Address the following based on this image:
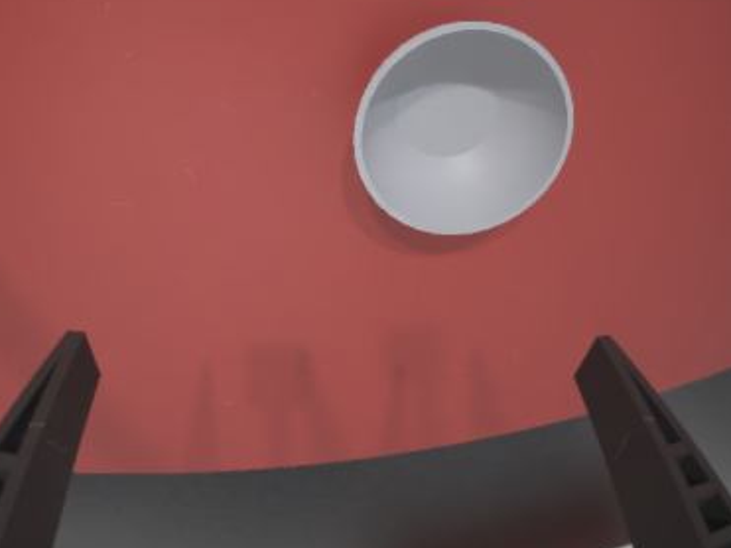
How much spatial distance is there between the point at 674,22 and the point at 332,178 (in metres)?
0.200

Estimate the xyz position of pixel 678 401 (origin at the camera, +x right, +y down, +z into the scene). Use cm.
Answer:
(139.8, 55.0, 180.2)

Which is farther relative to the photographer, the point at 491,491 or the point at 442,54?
the point at 491,491

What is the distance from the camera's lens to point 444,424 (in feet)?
1.291

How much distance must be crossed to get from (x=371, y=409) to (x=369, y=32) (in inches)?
10.63

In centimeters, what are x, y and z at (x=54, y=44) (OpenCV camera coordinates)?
(-13.3, -10.2, 16.5)

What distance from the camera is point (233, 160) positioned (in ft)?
0.715

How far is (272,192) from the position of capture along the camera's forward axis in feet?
0.762

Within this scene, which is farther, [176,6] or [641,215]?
[641,215]

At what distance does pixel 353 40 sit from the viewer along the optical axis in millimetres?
189

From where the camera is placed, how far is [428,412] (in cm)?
37.8

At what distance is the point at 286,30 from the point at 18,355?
295 mm

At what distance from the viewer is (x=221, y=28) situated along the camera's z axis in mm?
177

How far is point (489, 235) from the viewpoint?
267 mm

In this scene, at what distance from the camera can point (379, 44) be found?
7.54 inches

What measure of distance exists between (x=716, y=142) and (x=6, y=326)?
481mm
